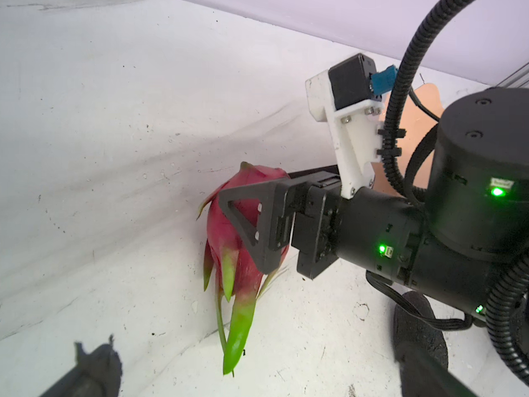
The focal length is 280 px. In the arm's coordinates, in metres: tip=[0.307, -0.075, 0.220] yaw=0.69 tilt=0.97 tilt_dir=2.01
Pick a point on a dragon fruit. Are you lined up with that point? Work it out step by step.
Dragon fruit: at (231, 282)
Where the gripper would land if lowered straight down: (190, 352)
Offset right in the image ≈ 0.020 m
Offset up in the image ≈ 0.051 m
Image right, in the arm's axes = (cos(yaw), sin(yaw)) = (cos(0.69), sin(0.69)) = (0.771, 0.637)
Image up, in the arm's axes = (-sin(yaw), cos(yaw)) = (-0.637, 0.771)
Move = offset right × image right + offset up × image up = 0.020 × (0.771, 0.637) + 0.051 × (-0.637, 0.771) = (-0.017, 0.052) m
Target = tip + move = (0.307, -0.075) + (-0.017, 0.052) = (0.290, -0.023) m
Length of the move = √((-0.017)² + 0.052²) = 0.055 m
Lined up (within 0.02 m)? 0.055 ≥ 0.02, so no
